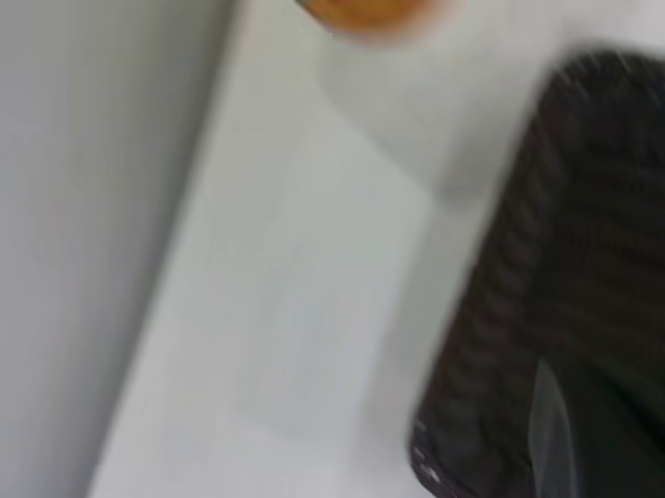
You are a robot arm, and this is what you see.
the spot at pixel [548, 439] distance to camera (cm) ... 10
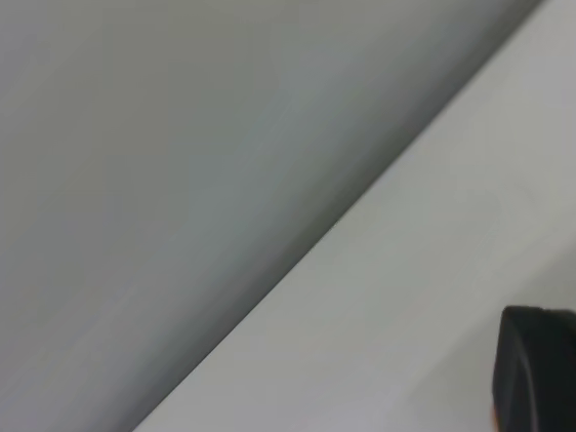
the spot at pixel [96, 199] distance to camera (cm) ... 60
